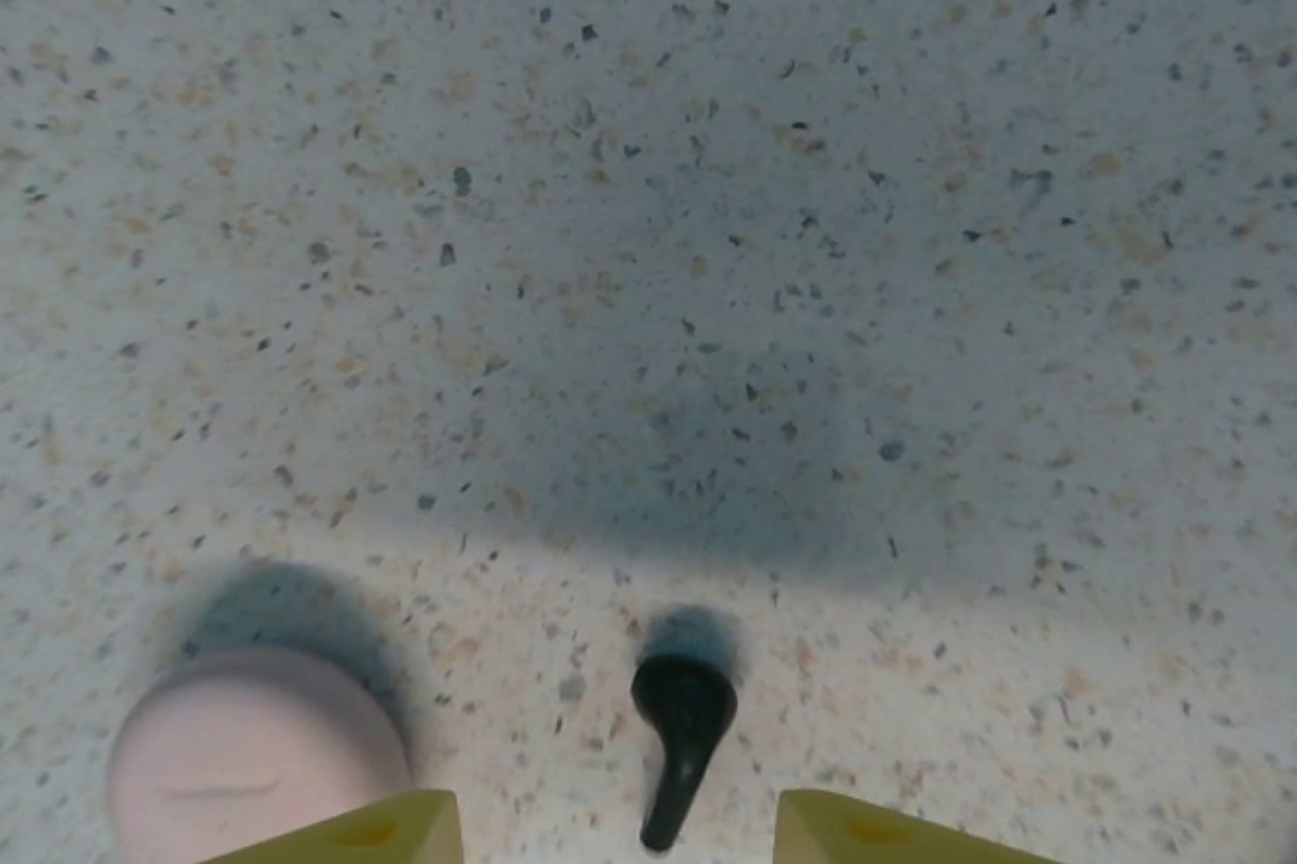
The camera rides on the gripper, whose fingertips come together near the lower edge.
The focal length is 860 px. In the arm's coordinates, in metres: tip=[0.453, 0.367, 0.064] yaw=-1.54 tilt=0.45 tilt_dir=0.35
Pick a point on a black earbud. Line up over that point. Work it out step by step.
Black earbud: at (675, 734)
Going straight down, the gripper lands at: (651, 738)
Gap right in the picture ≈ 0.004 m
Gap up in the picture ≈ 0.001 m
Picture right, in the arm's axes = (cos(yaw), sin(yaw)) = (cos(-1.54), sin(-1.54)) = (0.031, -1.000)
Picture up, in the arm's axes = (-sin(yaw), cos(yaw)) = (1.000, 0.031)
Move = gap right × picture right + gap up × picture up = 0.004 × (0.031, -1.000) + 0.001 × (1.000, 0.031) = (0.001, -0.004) m
New position = tip + move = (0.453, 0.367) + (0.001, -0.004) = (0.454, 0.363) m
Length of the move = √(0.001² + (-0.004)²) = 0.004 m
Lined up already (within 0.02 m)? 0.004 < 0.02, so yes
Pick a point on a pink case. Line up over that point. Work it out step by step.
Pink case: at (260, 756)
Going straight down, the gripper lands at: (651, 738)
Gap right in the picture ≈ -0.058 m
Gap up in the picture ≈ -0.002 m
Picture right, in the arm's axes = (cos(yaw), sin(yaw)) = (cos(-1.54), sin(-1.54)) = (0.031, -1.000)
Picture up, in the arm's axes = (-sin(yaw), cos(yaw)) = (1.000, 0.031)
Move = gap right × picture right + gap up × picture up = -0.058 × (0.031, -1.000) + (-0.002) × (1.000, 0.031) = (-0.004, 0.058) m
New position = tip + move = (0.453, 0.367) + (-0.004, 0.058) = (0.449, 0.425) m
Length of the move = √((-0.004)² + 0.058²) = 0.058 m
Lined up already (within 0.02 m)? 0.058 ≥ 0.02, so no
